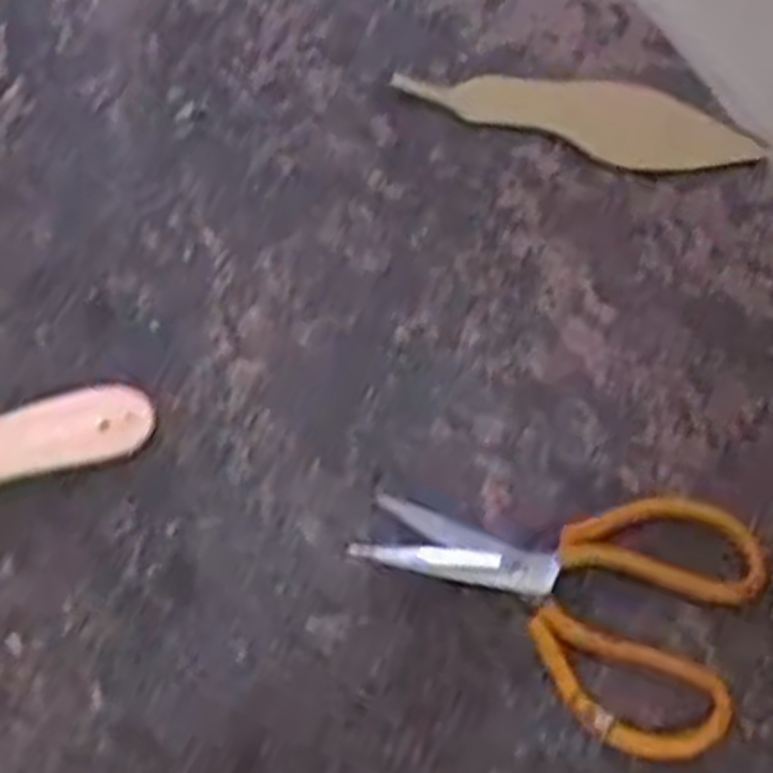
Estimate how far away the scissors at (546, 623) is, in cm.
64.5
